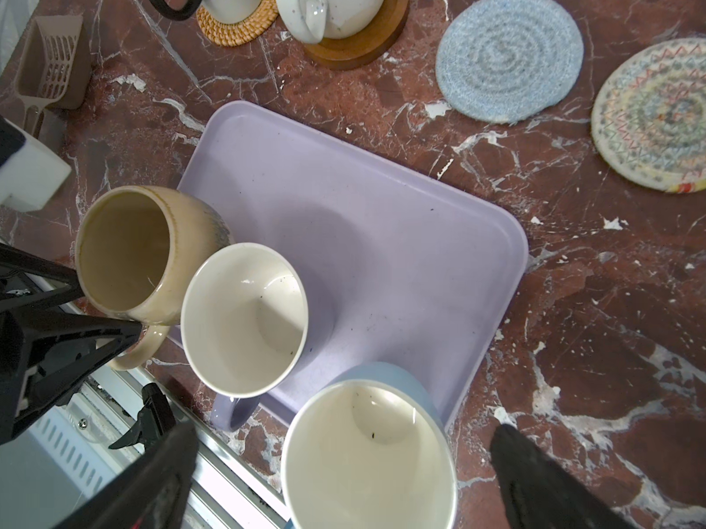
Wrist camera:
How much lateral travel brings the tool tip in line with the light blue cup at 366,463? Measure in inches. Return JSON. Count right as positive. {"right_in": 0.8}
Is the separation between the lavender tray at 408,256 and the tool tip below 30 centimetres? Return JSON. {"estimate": true}
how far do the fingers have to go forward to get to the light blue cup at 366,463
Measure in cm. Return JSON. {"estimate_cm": 6.7}
